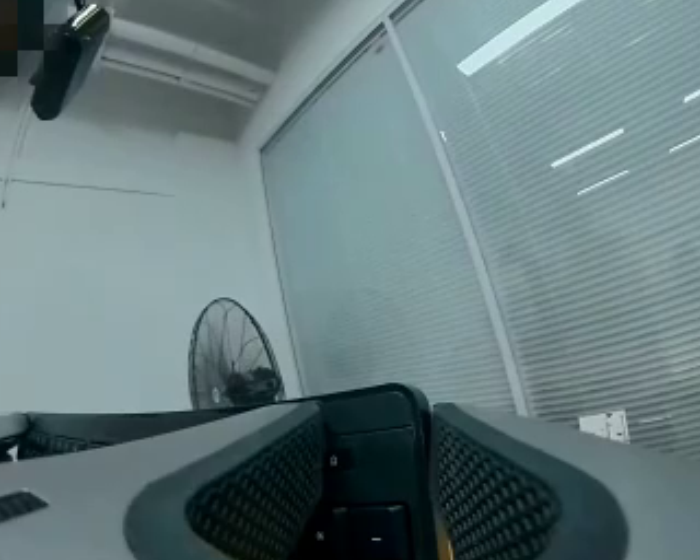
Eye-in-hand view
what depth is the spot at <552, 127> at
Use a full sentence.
Relative to the camera, the spot at <552, 127> sits at a depth of 0.672 m.

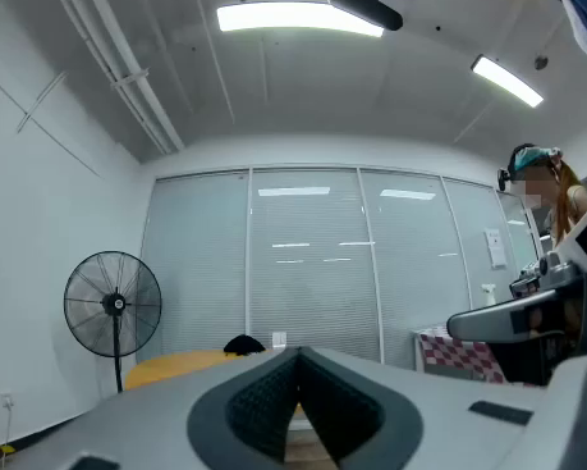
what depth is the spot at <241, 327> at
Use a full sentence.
Relative to the camera, the spot at <241, 327> sits at a depth of 1.395 m.

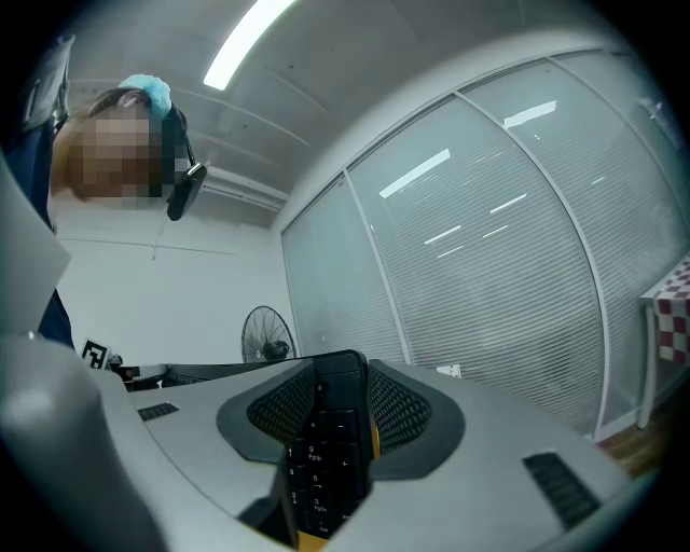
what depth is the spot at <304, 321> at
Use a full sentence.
Relative to the camera, the spot at <304, 321> sits at a depth of 1.281 m.

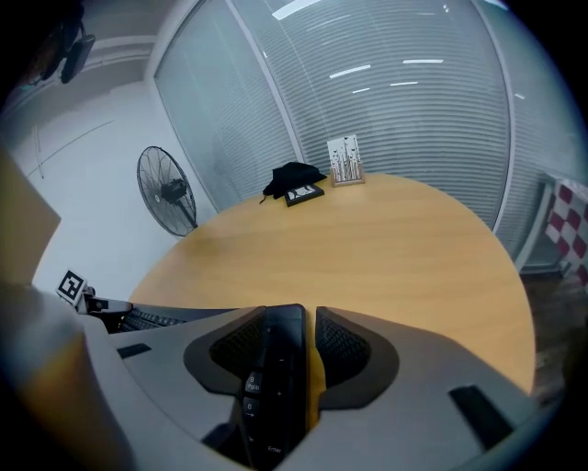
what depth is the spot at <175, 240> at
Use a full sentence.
Relative to the camera, the spot at <175, 240> sits at a depth of 1.168 m.

